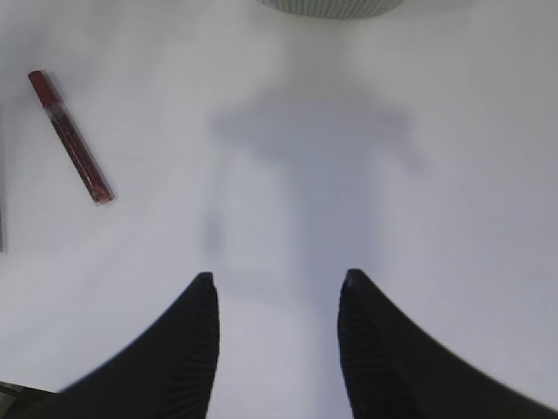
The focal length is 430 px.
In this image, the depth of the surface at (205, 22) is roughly 39cm.
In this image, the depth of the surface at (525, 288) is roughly 38cm.
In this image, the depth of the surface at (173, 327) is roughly 9cm.
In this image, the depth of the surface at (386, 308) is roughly 9cm.
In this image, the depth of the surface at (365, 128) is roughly 39cm.
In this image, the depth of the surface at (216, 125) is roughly 38cm.
